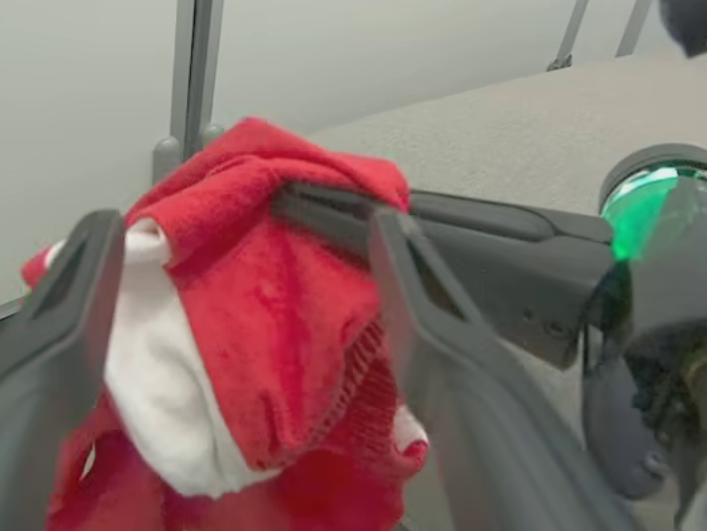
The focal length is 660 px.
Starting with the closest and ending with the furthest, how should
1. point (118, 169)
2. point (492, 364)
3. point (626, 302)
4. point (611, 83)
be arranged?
point (492, 364) < point (626, 302) < point (118, 169) < point (611, 83)

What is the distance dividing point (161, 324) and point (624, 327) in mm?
98

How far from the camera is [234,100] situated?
0.87 metres

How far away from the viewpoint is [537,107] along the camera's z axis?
2.442 feet

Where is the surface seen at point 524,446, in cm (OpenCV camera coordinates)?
(1.6, 1.7, 6.8)

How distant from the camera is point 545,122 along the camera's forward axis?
70.1 centimetres

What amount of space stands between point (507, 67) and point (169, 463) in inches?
55.17

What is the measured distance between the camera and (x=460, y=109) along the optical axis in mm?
718

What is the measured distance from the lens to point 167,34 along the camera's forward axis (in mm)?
723

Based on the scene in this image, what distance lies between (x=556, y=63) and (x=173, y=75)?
110.0 centimetres

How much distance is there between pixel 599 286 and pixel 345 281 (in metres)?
0.05

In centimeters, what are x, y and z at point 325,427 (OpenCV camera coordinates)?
(-0.7, 3.6, 15.5)

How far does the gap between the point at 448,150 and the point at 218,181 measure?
47.8 centimetres

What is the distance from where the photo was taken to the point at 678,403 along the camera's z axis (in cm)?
12.2

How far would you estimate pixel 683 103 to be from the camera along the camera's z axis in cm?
83.6

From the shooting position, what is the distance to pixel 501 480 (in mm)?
66

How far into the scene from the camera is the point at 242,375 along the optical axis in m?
0.15

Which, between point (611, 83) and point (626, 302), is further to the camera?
point (611, 83)

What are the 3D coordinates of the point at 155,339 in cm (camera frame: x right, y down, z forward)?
(-4.6, 1.7, 15.2)

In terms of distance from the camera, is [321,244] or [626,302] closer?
[626,302]

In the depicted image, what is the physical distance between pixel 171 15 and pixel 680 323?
2.342ft

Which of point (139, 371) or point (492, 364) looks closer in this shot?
point (492, 364)

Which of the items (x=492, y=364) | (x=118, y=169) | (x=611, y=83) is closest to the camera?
(x=492, y=364)
